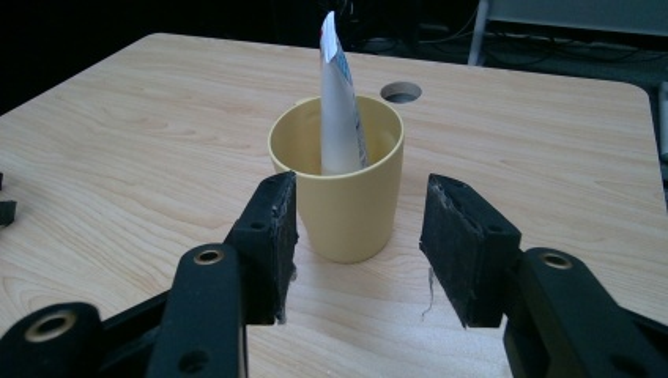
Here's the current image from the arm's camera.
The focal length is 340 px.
What's the distance from my viewpoint to the mug at (339, 188) (mm)? Digits only. Answer: 191
How long would a straight line from the tube at (339, 103) to the spot at pixel (44, 128) be (mm)? Digits only. Answer: 495
which one closer to camera, the spot at pixel (44, 128) or the tube at (339, 103)? Answer: tube at (339, 103)
